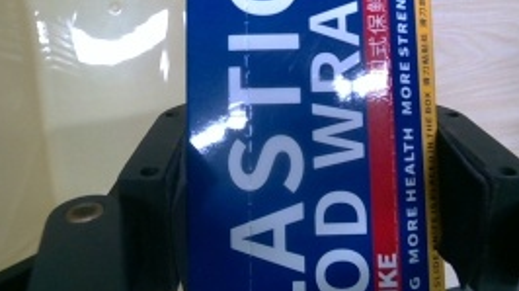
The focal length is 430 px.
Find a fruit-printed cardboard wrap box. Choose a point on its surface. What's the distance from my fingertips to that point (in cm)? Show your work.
Where the fingertips would meet: pixel (301, 135), depth ≈ 11.4 cm
Fruit-printed cardboard wrap box: pixel (315, 266), depth ≈ 8.2 cm
Ahead = object depth − fingertip depth = 8.2 − 11.4 = -3.2 cm
Right of the fingertips ≈ 0.0 cm
Down from the fingertips ≈ 2.3 cm
Straight-line distance = √(ahead² + right² + down²) = √((-3.2)² + 0.0² + 2.3²) = 3.9 cm
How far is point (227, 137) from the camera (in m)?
0.08
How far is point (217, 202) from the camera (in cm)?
8.2
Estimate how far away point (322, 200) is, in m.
0.08
